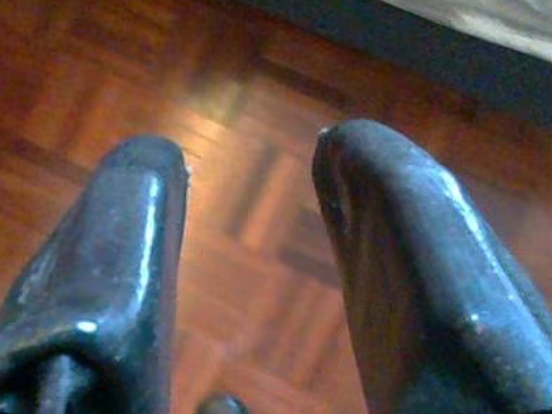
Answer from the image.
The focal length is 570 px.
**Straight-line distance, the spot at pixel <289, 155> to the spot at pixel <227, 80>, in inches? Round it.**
5

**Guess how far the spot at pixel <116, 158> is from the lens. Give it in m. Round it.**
0.08

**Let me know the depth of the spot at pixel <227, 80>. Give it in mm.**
735

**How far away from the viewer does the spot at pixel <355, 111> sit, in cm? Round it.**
71

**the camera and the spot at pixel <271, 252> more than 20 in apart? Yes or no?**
yes

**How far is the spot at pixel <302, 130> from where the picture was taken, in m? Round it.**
0.71

